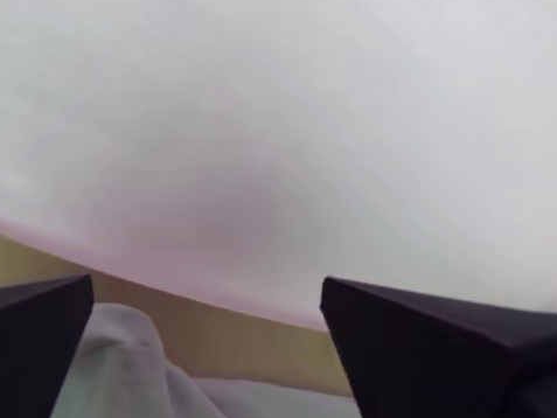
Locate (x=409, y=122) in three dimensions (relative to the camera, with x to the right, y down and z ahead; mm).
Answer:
(77, -48, 222)

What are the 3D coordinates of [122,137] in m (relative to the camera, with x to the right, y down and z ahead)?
(-0.076, -0.035, 0.185)

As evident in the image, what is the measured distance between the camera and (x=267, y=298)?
0.318 meters

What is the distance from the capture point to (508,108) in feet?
0.761

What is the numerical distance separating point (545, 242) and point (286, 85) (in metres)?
0.409

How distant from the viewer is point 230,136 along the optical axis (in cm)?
20.1

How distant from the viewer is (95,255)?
0.773 ft

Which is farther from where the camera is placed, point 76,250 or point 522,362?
point 76,250

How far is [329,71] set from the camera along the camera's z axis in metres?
0.186

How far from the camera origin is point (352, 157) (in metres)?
0.231

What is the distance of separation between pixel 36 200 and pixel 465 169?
0.916 ft

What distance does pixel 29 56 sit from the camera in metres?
0.141

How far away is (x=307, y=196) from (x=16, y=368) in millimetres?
201

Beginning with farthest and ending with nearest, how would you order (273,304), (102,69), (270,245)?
(273,304), (270,245), (102,69)

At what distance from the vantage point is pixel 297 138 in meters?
0.212

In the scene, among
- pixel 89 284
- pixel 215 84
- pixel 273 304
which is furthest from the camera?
pixel 273 304

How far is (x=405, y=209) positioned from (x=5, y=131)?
0.846 feet

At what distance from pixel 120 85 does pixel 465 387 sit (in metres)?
0.171

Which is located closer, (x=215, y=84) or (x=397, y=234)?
(x=215, y=84)

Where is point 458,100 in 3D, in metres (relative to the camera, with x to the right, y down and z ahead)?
(0.109, -0.061, 0.218)

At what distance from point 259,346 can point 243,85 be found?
0.196m

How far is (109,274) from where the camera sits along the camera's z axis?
0.236m

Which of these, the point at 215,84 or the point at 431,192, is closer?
the point at 215,84
